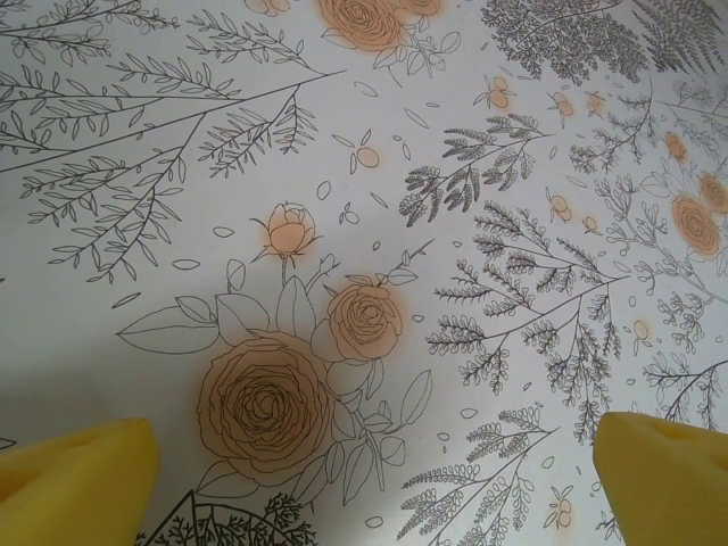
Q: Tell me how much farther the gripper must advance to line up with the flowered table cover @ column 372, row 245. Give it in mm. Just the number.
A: 79
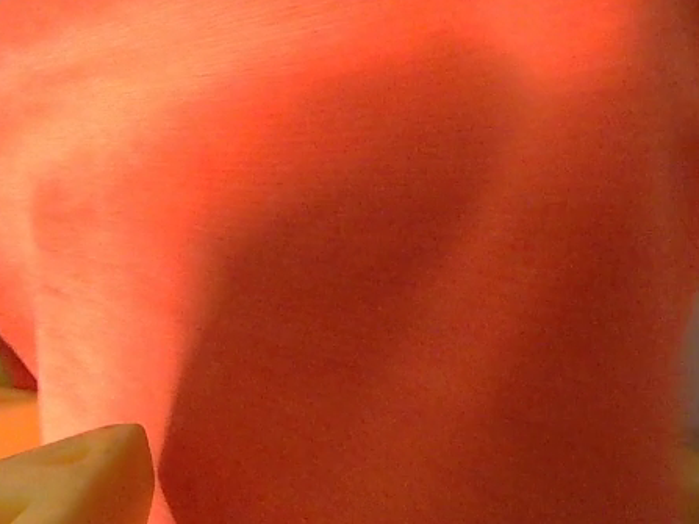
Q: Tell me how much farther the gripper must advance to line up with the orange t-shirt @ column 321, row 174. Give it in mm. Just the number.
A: 21
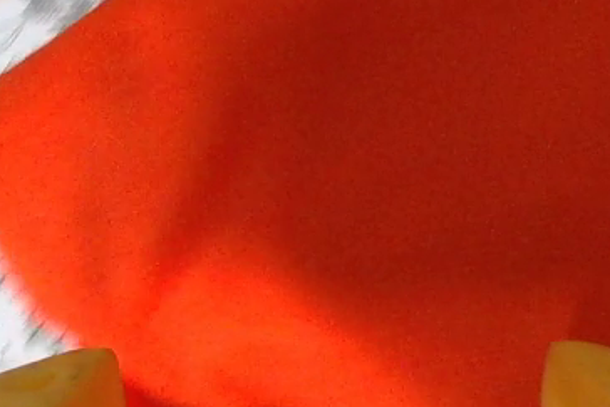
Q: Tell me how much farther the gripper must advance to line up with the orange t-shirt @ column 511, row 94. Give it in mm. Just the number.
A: 49
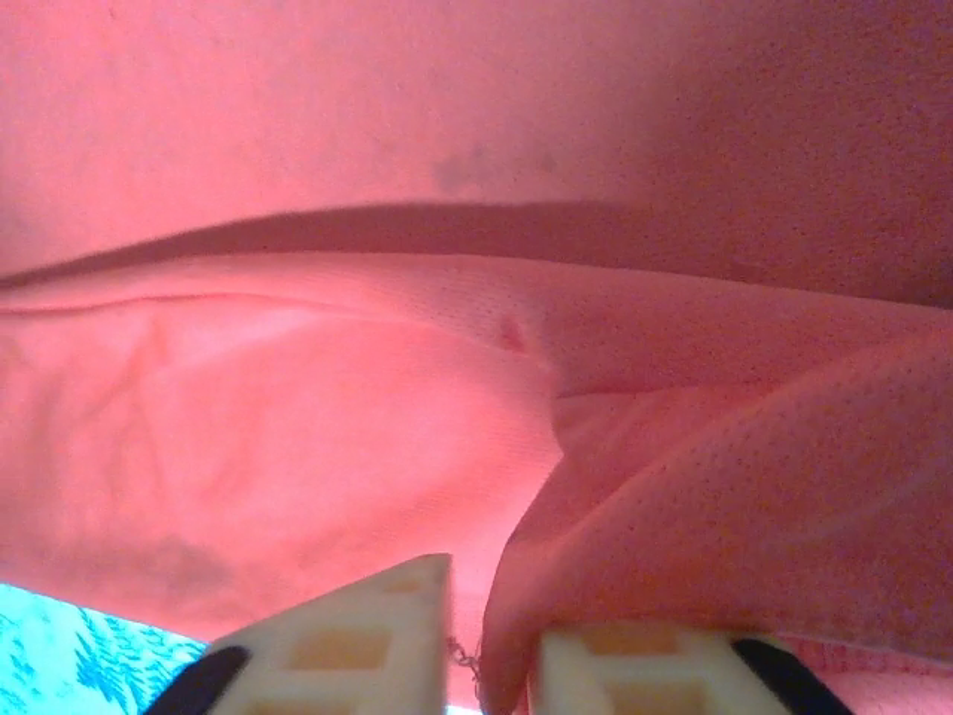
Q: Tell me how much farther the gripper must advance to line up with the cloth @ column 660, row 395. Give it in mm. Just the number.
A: 13
